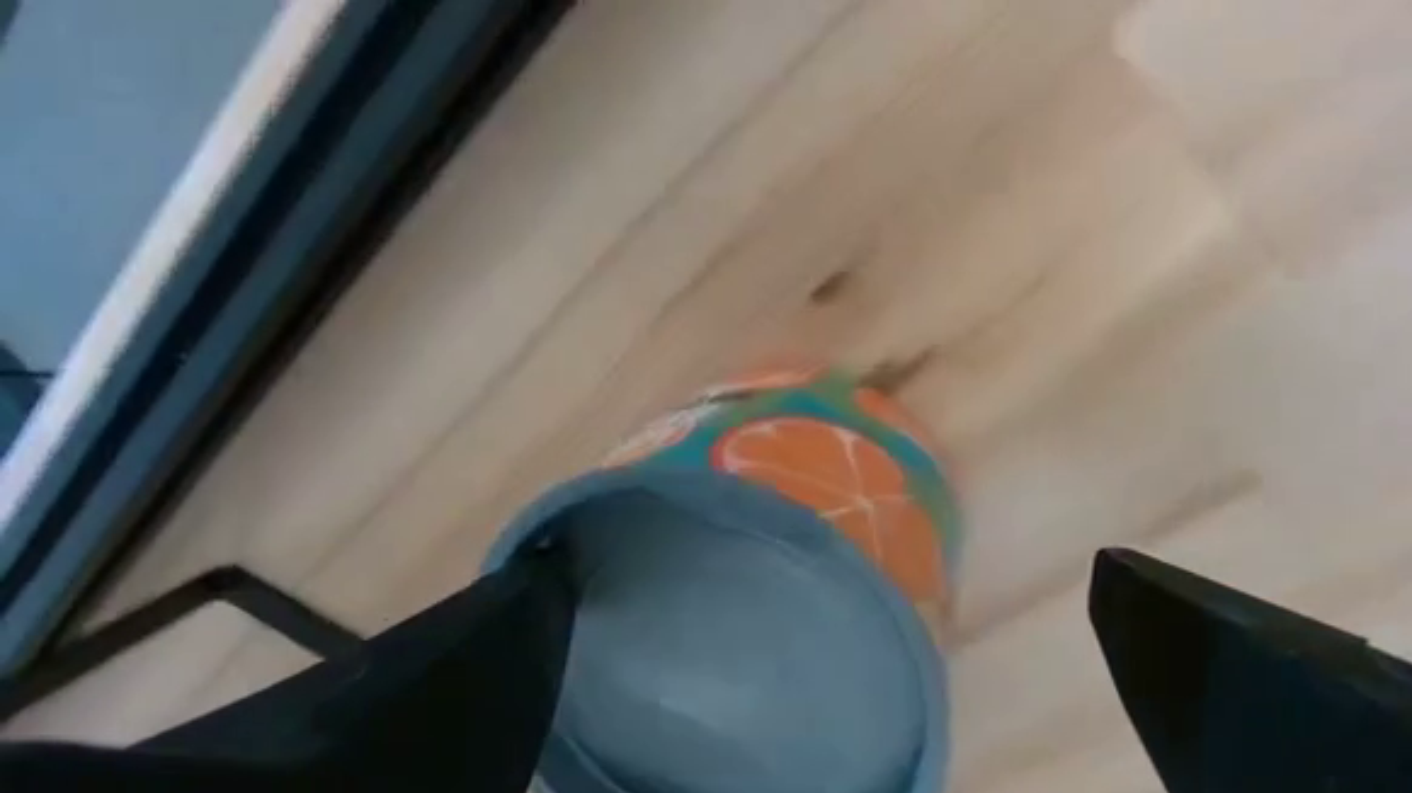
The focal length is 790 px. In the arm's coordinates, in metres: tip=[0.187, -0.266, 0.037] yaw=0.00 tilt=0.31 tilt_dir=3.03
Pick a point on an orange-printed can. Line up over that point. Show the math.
Orange-printed can: at (731, 668)
Going straight down, the gripper lands at: (847, 575)
Error right in the picture ≈ -0.015 m
Error up in the picture ≈ -0.014 m
Picture right, in the arm's axes = (cos(yaw), sin(yaw)) = (cos(0.00), sin(0.00)) = (1.000, 0.000)
Picture up, in the arm's axes = (-sin(yaw), cos(yaw)) = (0.000, 1.000)
Move = error right × picture right + error up × picture up = -0.015 × (1.000, 0.000) + (-0.014) × (0.000, 1.000) = (-0.015, -0.014) m
New position = tip + move = (0.187, -0.266) + (-0.015, -0.014) = (0.172, -0.280) m
Distance to move = √((-0.015)² + (-0.014)²) = 0.021 m
Lined up already (within 0.02 m)? 0.021 ≥ 0.02, so no
